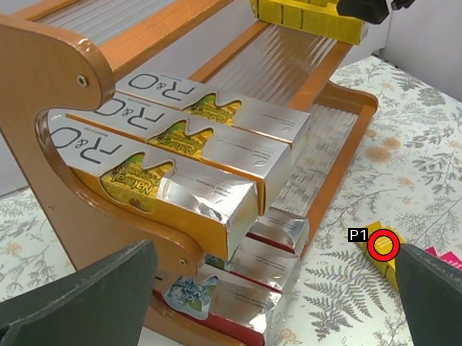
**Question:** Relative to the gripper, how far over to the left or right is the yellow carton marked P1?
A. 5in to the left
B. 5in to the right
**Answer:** B.

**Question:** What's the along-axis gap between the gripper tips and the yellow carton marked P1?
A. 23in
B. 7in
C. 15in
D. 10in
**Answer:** B.

